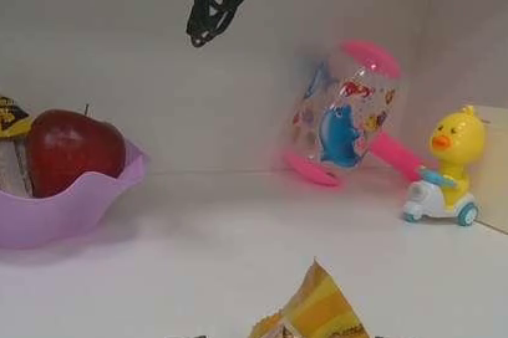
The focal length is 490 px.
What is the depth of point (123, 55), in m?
0.482
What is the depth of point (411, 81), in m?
0.711
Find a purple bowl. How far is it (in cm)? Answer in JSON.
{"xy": [13, 211], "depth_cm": 30.0}
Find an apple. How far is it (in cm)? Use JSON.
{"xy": [76, 148], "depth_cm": 36.3}
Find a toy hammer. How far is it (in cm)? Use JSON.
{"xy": [356, 106], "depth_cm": 54.9}
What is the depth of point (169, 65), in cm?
51.0
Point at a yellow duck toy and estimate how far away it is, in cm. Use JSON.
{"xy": [451, 162], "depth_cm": 49.6}
